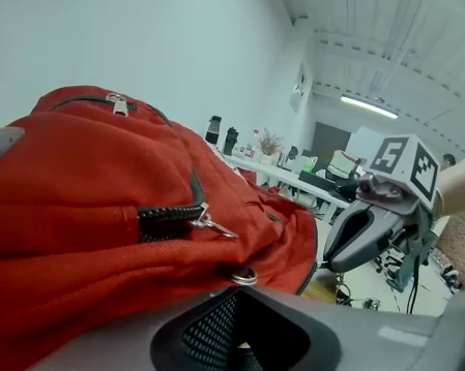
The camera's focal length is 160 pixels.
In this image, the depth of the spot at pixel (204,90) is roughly 1.06 metres.
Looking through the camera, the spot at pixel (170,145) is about 0.11 metres away.
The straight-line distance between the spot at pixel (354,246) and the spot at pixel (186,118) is 1.12 metres.
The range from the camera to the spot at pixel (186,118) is 1.02 metres.
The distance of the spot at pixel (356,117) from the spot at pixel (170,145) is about 4.94 metres.
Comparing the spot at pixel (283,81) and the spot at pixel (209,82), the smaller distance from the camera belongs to the spot at pixel (209,82).
